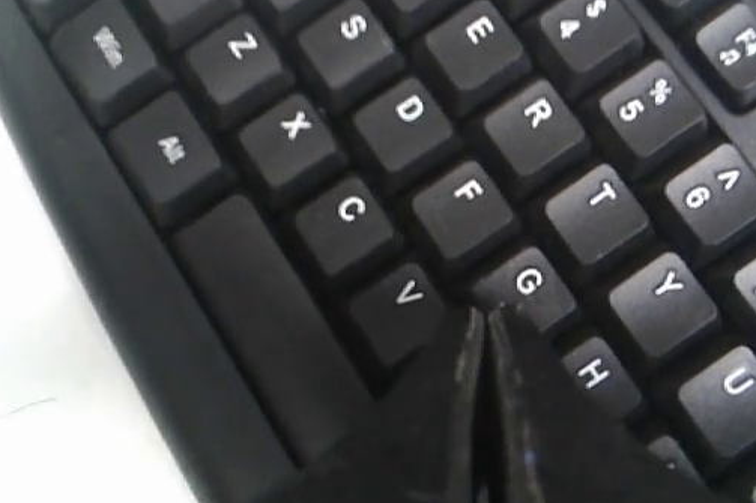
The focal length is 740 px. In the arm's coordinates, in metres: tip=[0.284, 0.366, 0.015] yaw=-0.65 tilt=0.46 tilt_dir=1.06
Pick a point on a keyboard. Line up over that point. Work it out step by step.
Keyboard: pixel (323, 102)
Spot straight below the gripper: (486, 394)
Gap right in the picture ≈ -0.031 m
Gap up in the picture ≈ 0.051 m
Picture right, in the arm's axes = (cos(yaw), sin(yaw)) = (cos(-0.65), sin(-0.65)) = (0.796, -0.605)
Picture up, in the arm's axes = (-sin(yaw), cos(yaw)) = (0.605, 0.796)
Move = gap right * picture right + gap up * picture up = -0.031 * (0.796, -0.605) + 0.051 * (0.605, 0.796) = (0.006, 0.059) m
New position = tip + move = (0.284, 0.366) + (0.006, 0.059) = (0.290, 0.425) m
Length of the move = sqrt(0.006^2 + 0.059^2) = 0.059 m
Already lined up (within 0.02 m)? 0.059 >= 0.02, so no
